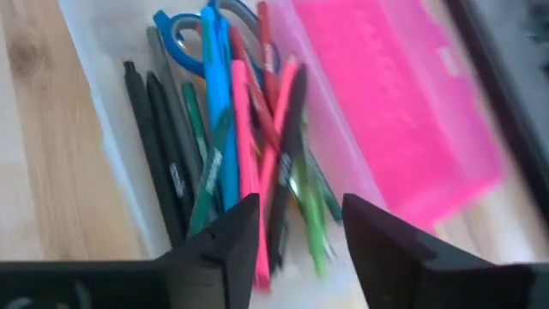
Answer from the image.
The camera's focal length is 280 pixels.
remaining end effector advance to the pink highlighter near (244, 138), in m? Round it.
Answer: approximately 0.06 m
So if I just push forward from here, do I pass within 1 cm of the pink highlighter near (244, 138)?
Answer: no
